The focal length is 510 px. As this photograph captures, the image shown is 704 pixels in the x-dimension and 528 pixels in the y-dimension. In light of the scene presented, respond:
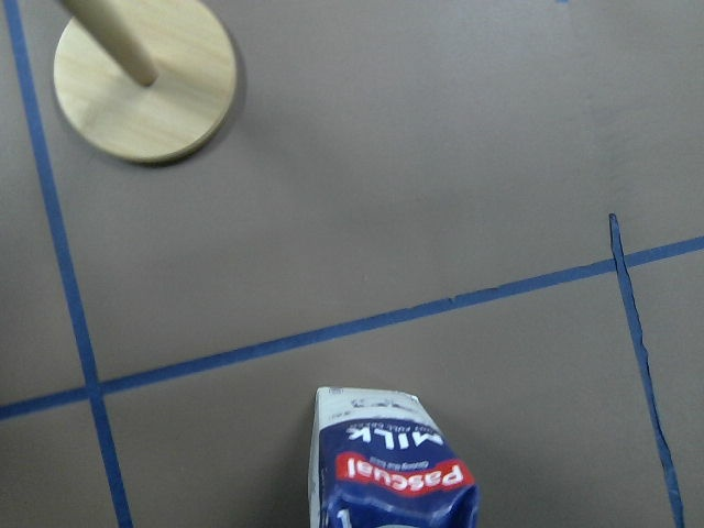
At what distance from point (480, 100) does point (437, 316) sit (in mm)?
165

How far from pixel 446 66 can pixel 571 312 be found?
0.21 meters

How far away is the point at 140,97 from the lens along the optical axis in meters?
0.36

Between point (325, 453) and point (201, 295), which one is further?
point (201, 295)

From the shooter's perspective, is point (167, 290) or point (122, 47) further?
point (167, 290)

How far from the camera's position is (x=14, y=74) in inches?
14.22

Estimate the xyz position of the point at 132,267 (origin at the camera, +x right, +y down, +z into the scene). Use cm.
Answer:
(-15.6, 0.1, 36.3)

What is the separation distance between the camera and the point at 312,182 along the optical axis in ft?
1.23

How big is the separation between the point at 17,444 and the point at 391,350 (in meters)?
0.27

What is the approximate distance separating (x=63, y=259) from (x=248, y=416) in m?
0.17

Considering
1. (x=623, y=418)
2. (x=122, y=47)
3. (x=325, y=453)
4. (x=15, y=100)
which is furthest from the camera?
(x=623, y=418)

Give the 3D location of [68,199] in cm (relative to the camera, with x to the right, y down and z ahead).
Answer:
(-20.1, -4.8, 36.1)

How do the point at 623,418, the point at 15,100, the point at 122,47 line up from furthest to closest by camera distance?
the point at 623,418 > the point at 15,100 > the point at 122,47

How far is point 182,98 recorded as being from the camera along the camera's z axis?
0.36 m

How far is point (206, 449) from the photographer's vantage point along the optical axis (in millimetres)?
363

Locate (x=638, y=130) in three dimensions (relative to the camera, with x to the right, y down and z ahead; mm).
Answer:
(220, -105, 393)

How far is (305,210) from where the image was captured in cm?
37.3

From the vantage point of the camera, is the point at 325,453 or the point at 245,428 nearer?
the point at 325,453

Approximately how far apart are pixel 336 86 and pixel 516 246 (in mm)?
180

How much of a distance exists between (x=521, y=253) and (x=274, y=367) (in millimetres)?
202

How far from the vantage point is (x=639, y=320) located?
0.39m

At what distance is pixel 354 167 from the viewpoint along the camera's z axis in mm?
377

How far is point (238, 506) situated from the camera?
0.36 metres
